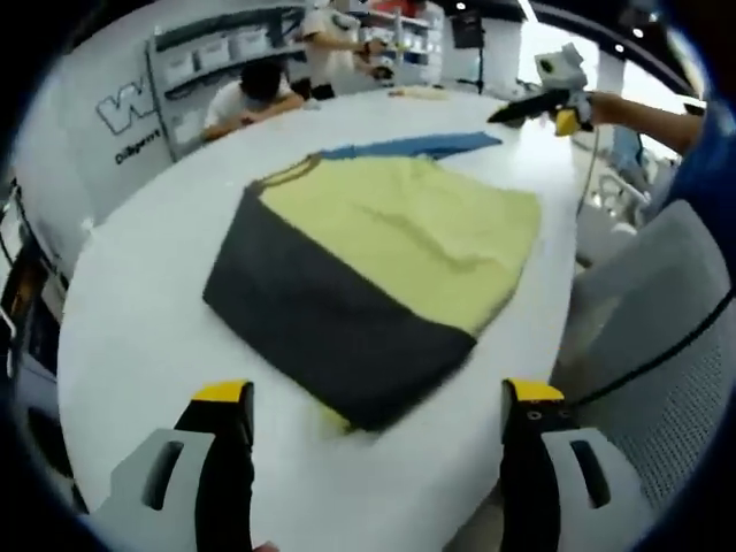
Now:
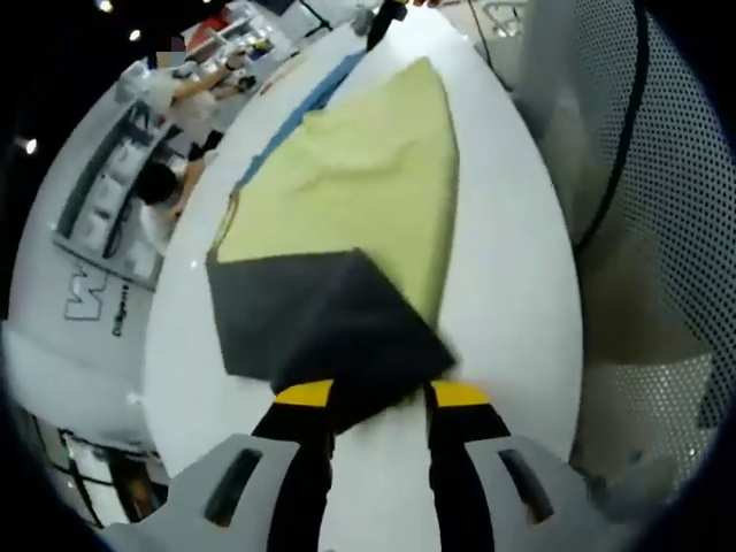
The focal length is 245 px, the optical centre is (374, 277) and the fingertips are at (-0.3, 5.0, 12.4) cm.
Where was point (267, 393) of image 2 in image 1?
[224, 352]
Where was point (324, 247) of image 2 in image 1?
[370, 277]
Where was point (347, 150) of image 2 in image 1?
[437, 216]
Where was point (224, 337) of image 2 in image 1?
[221, 268]
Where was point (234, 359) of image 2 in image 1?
[217, 293]
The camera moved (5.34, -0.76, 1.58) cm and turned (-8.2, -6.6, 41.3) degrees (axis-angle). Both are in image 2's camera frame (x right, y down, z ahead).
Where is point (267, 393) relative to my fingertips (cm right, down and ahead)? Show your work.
In image 1: (224, 352)
Lens distortion: too large to triangulate
Depth ≈ 19.6 cm
Right of the camera ≈ -10.0 cm
Down from the camera ≈ 11.0 cm
From the fingertips = (right, down, depth) − fingertips = (-10.0, 11.0, 19.6) − (-0.3, 5.0, 12.4) = (-9.7, 6.0, 7.2) cm
Between the fingers? no
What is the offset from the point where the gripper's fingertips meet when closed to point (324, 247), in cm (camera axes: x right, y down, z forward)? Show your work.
In image 1: (370, 277)
Lens distortion: small
Without the rotation = (370, 277) rotated by (8.2, 6.6, -41.3) degrees = (385, 237)
Disparity in x = 385 − 324 = 61 px
Pixels from centre = 385 − 374 = 11 px
Depth = (focal length × move right − pixels from centre × move ahead) ÷ disparity = (245 × 5.34 − 11 × 1.58) ÷ 61 = (1308.3 − 17.38) ÷ 61 = 1290.92 ÷ 61 = 21.2 cm
Right of the camera = (x − centre x) × depth ÷ focal length = (324 − 374) × 21.2 ÷ 245 = -4.3 cm
Down from the camera = (y − centre y) × depth ÷ focal length = (247 − 277) × 21.2 ÷ 245 = -2.6 cm
From the fingertips = (right, down, depth) − fingertips = (-4.3, -2.6, 21.2) − (-0.3, 5.0, 12.4) = (-4.0, -7.6, 8.8) cm
Between the fingers? no
